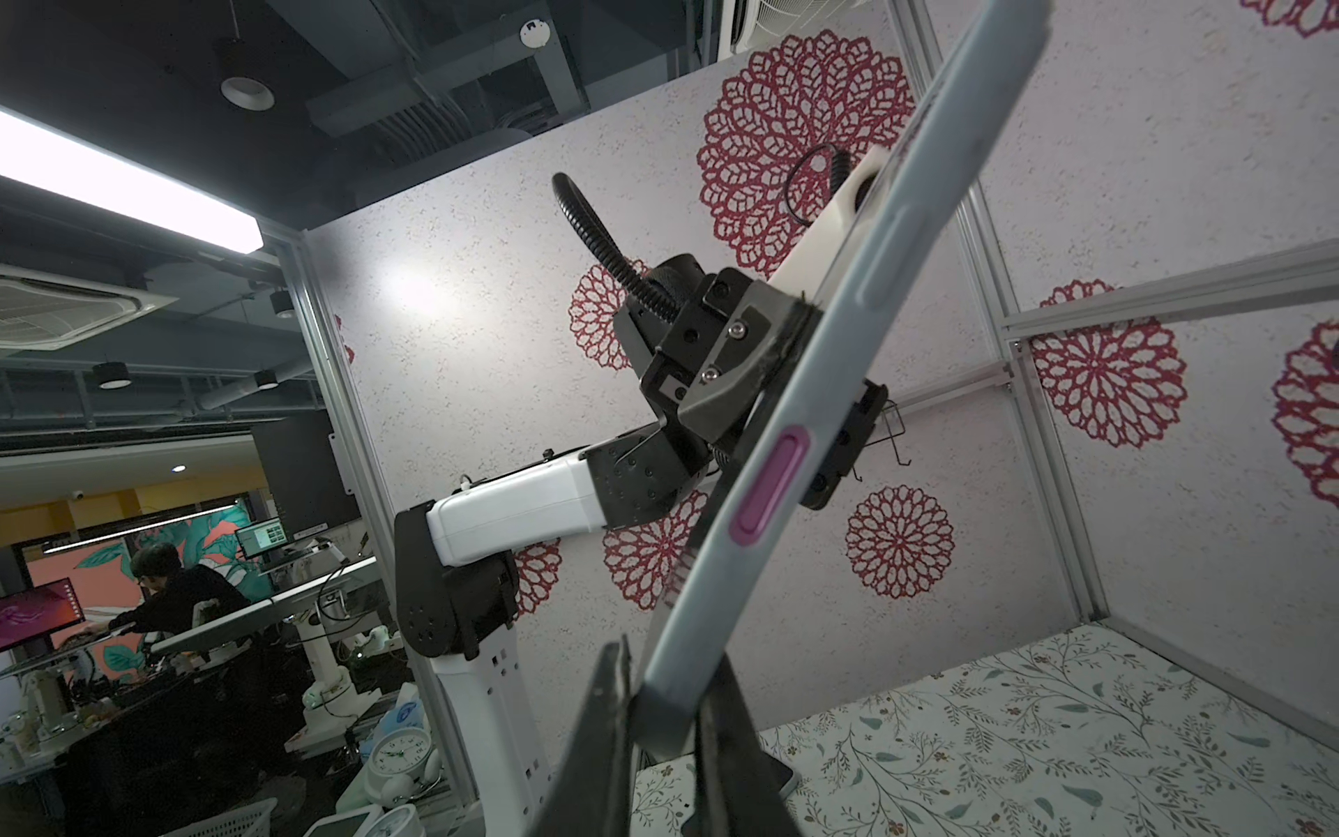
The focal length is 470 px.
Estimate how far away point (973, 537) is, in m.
0.743
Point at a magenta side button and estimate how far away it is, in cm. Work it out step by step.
Position in the image: (755, 513)
Opposite edges: (738, 543), (803, 427)
Apparent size = sqrt((803 - 738)**2 + (543 - 427)**2) = 133 px
True size ~ 2.1 cm
Distance = focal length * true size / apparent size = 470 * 2.1 / 133 = 7.4 cm
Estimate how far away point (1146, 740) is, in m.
0.492
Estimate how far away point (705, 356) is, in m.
0.216
